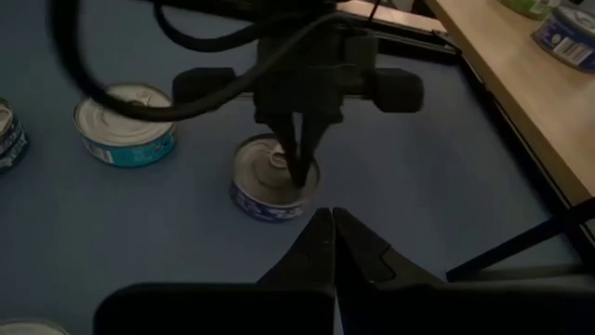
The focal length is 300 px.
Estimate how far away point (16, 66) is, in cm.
32.1
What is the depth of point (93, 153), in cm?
27.1
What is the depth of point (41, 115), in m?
0.293
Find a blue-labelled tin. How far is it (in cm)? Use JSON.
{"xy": [271, 181], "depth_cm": 27.6}
